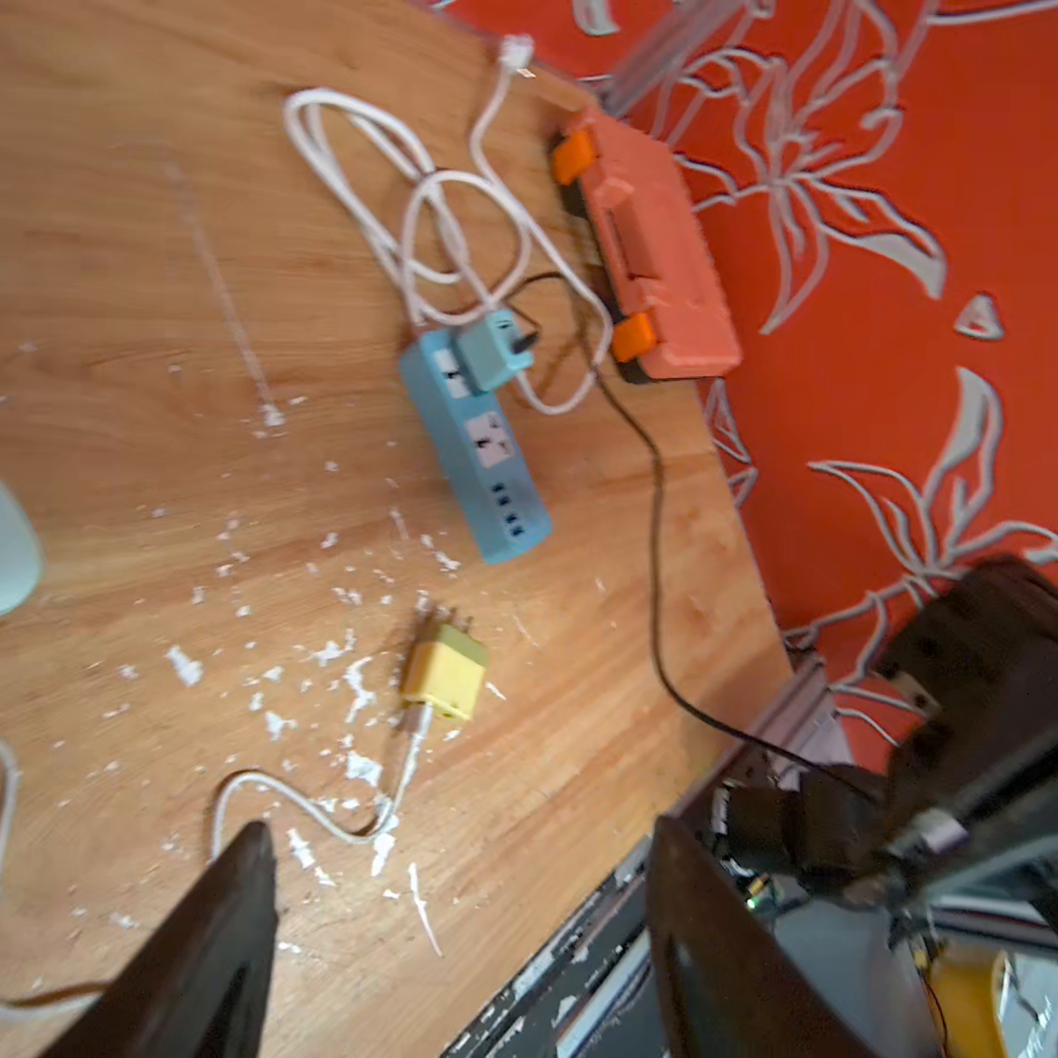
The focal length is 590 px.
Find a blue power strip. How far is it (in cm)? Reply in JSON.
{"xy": [479, 453], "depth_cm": 41.1}
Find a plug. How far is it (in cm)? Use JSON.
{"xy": [450, 659], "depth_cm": 35.6}
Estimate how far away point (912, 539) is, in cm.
65.5
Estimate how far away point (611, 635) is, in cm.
49.9
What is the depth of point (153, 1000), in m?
0.063
